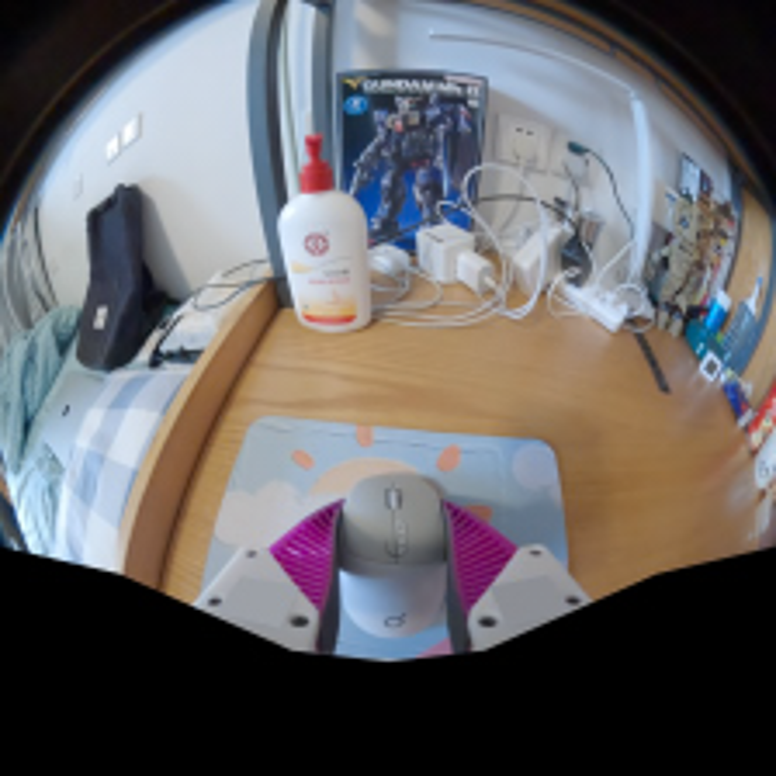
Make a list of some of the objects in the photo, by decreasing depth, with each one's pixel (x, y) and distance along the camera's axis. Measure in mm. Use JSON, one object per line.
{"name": "white power adapter", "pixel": [438, 251], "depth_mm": 347}
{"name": "white power adapter", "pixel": [472, 271], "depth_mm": 342}
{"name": "white power strip", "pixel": [604, 310], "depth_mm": 314}
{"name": "white power adapter", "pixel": [528, 258], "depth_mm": 309}
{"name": "white pump bottle", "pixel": [323, 230], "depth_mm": 224}
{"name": "blue mouse pad", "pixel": [285, 469], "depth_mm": 218}

